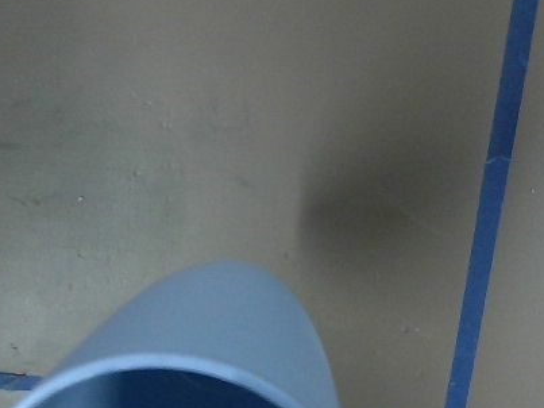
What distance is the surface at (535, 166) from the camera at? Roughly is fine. 263 mm
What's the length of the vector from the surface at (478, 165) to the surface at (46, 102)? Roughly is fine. 189 mm
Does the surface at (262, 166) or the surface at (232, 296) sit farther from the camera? The surface at (262, 166)
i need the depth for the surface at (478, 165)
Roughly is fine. 265 mm
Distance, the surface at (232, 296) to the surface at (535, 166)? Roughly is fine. 159 mm
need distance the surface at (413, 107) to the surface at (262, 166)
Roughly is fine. 69 mm
